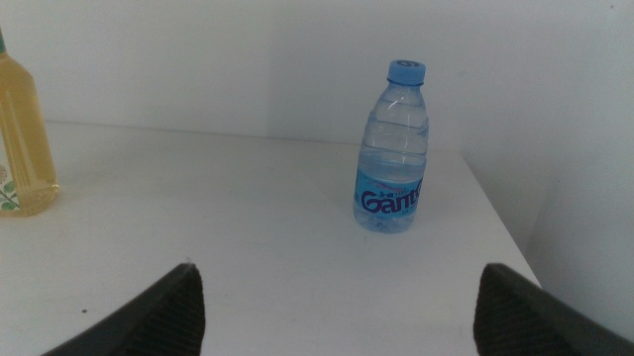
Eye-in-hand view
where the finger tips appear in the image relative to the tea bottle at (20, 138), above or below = Below.
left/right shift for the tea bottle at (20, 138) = Left by 26.7cm.
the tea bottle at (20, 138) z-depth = 39.4cm.
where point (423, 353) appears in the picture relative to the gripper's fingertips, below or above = Below.
